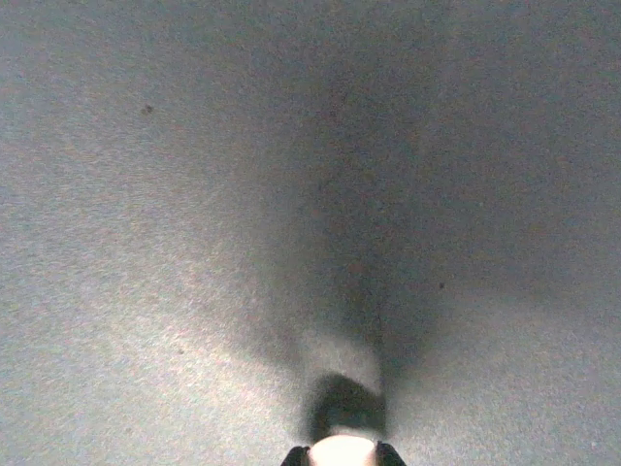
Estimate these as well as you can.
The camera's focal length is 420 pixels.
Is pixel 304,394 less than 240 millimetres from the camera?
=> Yes.
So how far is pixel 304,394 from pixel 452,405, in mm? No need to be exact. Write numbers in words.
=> Thirty-nine millimetres.
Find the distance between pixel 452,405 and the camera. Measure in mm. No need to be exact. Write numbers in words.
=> One hundred nine millimetres.
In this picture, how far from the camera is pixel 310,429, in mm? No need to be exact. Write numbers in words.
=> One hundred fourteen millimetres.
